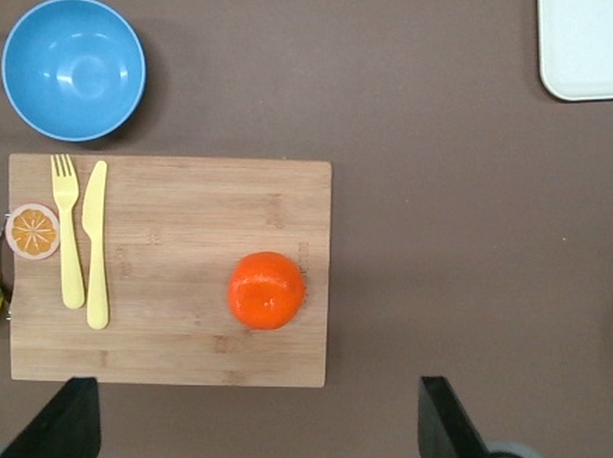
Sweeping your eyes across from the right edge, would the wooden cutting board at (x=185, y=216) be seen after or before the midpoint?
After

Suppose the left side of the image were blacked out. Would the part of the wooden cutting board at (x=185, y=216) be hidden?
Yes

